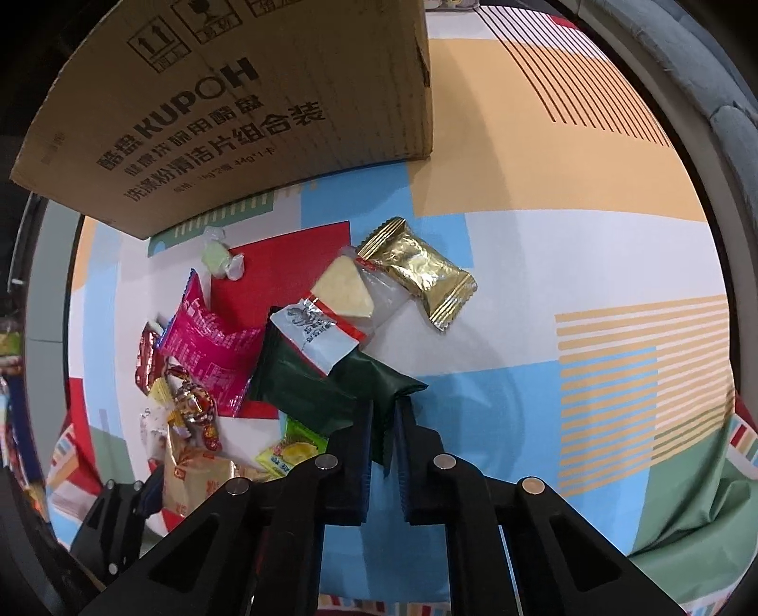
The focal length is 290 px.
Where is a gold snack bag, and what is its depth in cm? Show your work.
Location: (409, 259)
Endpoints: (376, 230), (461, 307)
Span in the image = sqrt((461 - 376)^2 + (307 - 230)^2) = 115 px
Actual span: about 5.7 cm
Distance = focal length * actual span / span in the image = 290 * 5.7 / 115 = 14.4 cm
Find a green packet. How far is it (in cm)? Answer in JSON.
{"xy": [325, 403], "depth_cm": 13.0}
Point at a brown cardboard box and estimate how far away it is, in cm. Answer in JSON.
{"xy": [306, 110], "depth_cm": 9.3}
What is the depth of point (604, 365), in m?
0.129
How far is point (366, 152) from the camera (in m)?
0.132
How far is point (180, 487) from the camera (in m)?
0.121
